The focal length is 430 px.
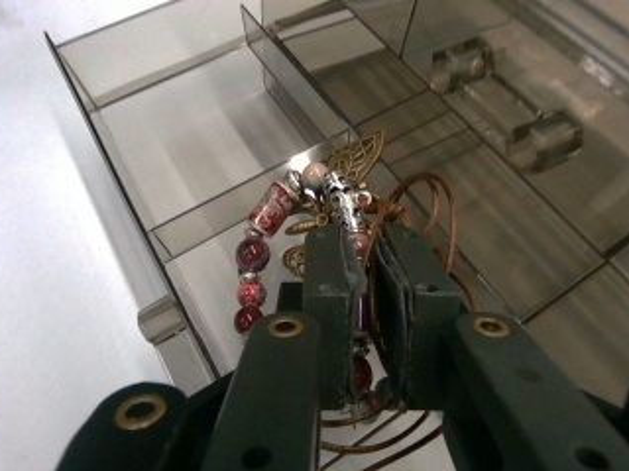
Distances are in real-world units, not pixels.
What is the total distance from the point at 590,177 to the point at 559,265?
0.027 meters

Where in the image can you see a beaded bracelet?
(252, 256)

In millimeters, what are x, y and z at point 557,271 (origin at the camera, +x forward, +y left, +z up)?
(103, -60, -9)

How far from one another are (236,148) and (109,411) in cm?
15.2

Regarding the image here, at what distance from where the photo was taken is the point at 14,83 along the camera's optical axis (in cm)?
20.9

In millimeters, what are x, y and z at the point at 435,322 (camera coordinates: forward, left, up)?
(75, -21, -15)

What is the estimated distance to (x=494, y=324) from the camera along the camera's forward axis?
6.9 cm

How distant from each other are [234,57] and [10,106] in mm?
108

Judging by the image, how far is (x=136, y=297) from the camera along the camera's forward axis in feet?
0.513

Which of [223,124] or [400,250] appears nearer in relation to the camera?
[400,250]

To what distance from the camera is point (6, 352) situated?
145 millimetres

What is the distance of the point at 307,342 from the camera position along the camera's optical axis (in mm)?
67

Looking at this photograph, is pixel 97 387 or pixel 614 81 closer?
pixel 614 81

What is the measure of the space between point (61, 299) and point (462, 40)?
0.153m

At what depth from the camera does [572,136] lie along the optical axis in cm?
8.1

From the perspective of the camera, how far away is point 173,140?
19.4 centimetres

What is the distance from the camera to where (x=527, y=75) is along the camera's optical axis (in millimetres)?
85
